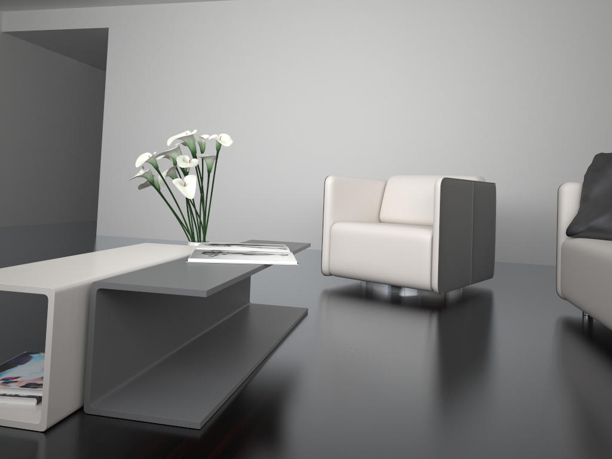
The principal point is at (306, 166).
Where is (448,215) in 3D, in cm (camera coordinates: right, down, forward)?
(76, 26, 280)

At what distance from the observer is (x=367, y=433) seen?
1217 millimetres

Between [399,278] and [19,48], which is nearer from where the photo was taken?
[399,278]

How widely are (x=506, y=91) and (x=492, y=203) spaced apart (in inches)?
70.9

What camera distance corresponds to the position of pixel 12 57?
20.5ft

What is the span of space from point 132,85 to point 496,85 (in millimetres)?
3699

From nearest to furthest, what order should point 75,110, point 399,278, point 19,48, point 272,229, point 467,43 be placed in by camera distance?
point 399,278 < point 467,43 < point 272,229 < point 19,48 < point 75,110

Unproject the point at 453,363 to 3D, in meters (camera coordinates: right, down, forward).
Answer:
(0.49, 0.66, 1.76)

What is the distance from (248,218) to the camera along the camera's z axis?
526 cm

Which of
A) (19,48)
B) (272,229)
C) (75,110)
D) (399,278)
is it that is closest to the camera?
(399,278)

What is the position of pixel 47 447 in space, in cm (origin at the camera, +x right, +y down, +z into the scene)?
(-54, 58, 109)

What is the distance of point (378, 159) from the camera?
499cm

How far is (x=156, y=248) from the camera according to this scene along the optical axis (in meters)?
1.98

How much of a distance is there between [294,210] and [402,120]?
4.42 ft

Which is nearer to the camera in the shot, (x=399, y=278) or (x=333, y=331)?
(x=333, y=331)

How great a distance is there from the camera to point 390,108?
4.99m

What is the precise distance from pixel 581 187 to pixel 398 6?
289cm

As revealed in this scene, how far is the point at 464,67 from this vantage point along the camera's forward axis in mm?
4856

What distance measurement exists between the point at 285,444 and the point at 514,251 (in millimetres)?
3998

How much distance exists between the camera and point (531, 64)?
472 cm

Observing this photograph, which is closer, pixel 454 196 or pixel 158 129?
pixel 454 196

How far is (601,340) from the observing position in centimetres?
212

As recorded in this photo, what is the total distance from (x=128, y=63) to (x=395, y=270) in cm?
406
